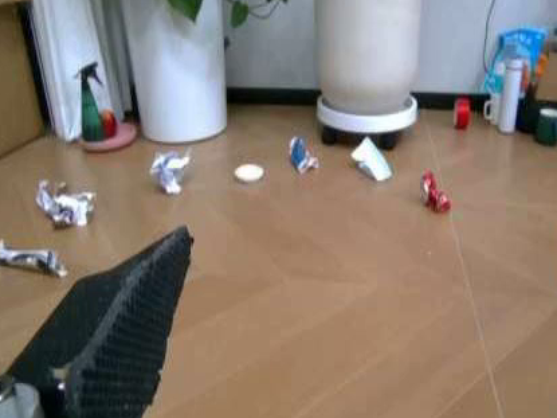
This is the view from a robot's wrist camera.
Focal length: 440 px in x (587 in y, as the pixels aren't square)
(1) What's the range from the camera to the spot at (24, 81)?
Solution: 1.79 m.
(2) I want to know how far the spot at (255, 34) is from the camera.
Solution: Depth: 2.10 m.
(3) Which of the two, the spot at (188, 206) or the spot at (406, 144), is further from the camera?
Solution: It would be the spot at (406, 144).
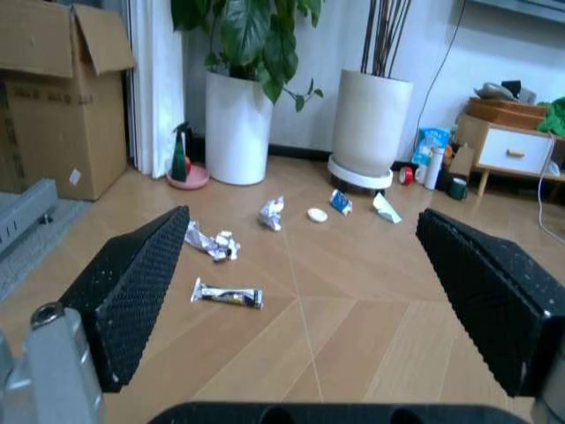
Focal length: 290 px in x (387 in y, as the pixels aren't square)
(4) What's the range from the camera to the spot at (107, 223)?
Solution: 1.05 m.
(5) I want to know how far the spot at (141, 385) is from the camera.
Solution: Depth: 0.62 m.
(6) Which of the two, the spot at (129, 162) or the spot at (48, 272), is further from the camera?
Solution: It would be the spot at (129, 162).
